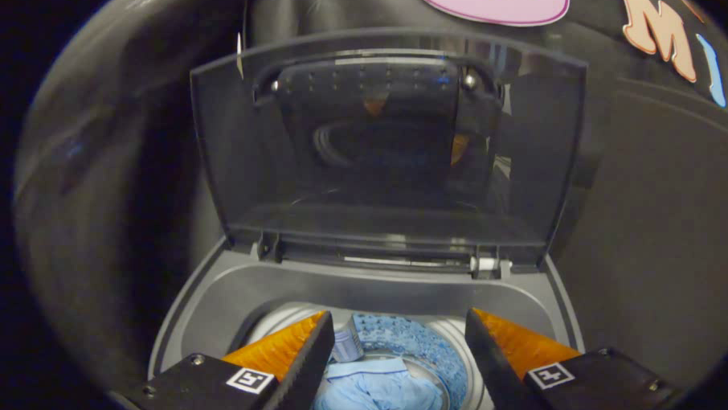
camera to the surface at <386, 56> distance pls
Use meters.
approx. 0.153 m

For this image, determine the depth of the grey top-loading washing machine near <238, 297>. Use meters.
approx. 0.242 m

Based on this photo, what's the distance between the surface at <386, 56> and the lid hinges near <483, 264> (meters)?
approx. 0.211 m

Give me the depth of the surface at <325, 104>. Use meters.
approx. 0.181 m

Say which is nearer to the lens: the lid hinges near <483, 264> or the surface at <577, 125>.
the surface at <577, 125>

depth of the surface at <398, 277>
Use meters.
approx. 0.221 m

